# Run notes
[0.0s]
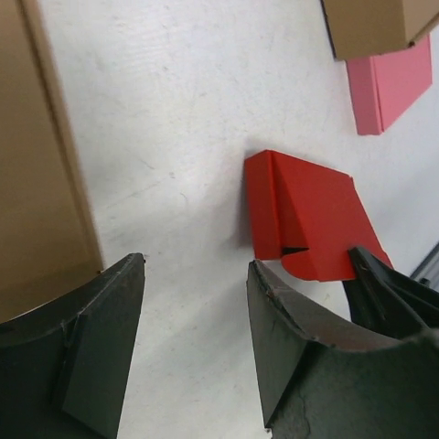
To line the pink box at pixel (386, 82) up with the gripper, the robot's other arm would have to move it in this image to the left.
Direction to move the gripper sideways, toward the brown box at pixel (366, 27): right.
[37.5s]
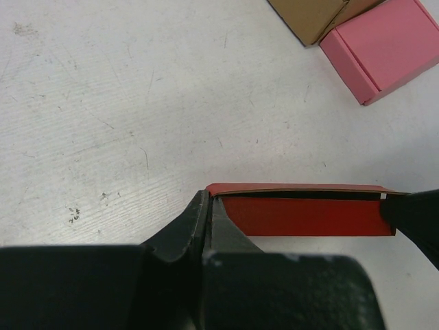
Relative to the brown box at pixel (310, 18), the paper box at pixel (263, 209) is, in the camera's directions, 3 inches left, 7 inches down and 4 inches back.
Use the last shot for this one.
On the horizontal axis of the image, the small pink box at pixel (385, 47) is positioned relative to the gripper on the right.
